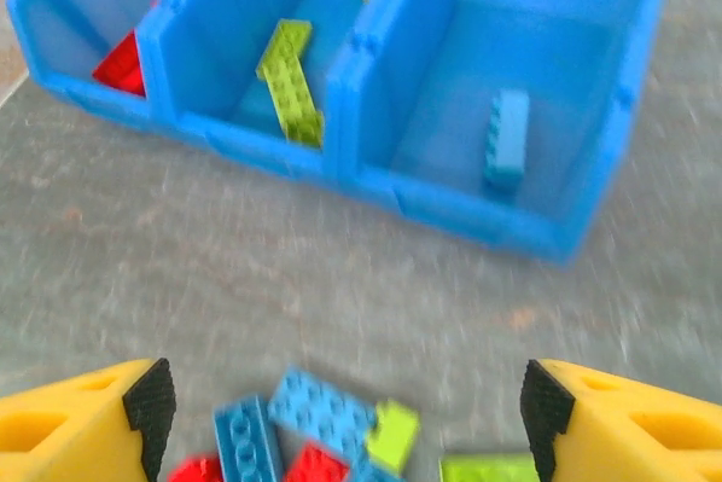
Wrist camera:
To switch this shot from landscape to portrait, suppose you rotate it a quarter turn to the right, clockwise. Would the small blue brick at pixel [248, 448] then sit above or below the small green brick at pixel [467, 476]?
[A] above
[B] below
[A] above
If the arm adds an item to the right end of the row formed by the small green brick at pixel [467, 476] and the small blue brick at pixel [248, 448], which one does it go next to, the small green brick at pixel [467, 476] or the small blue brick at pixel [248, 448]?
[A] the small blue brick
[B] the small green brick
[B] the small green brick
